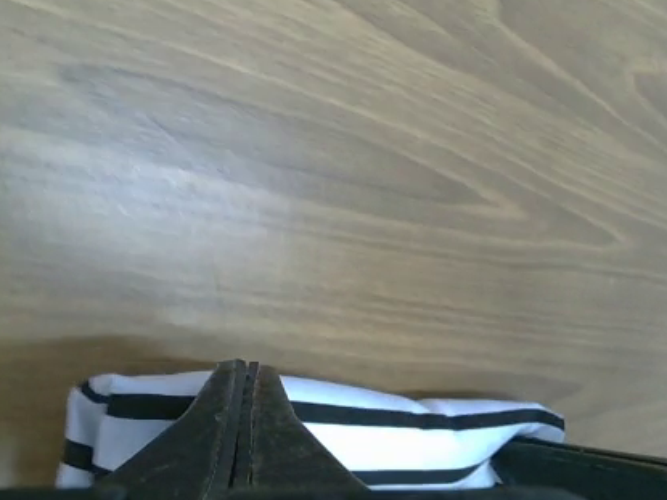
Q: How far from the camera would you say the striped cloth located at x=429, y=434 is? (Unit: centimetres)
A: 21.7 centimetres
Q: Distance from camera: which is greater, the spot at pixel x=57, y=45 or the spot at pixel x=518, y=438?
A: The spot at pixel x=518, y=438
Q: Not the pixel distance, the real one: how far is the striped cloth located at x=429, y=434 from the spot at pixel x=503, y=153? (Unit: centimetres)
A: 10.8 centimetres
